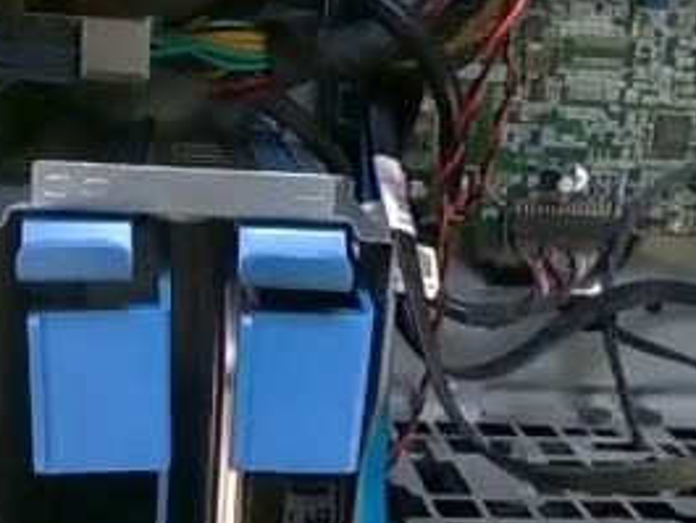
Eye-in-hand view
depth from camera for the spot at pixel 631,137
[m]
0.309
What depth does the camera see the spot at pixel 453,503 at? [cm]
27.1
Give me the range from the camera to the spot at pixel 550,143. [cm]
30.5
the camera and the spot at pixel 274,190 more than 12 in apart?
no
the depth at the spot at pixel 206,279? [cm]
17.1
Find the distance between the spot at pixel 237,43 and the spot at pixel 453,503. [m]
0.130
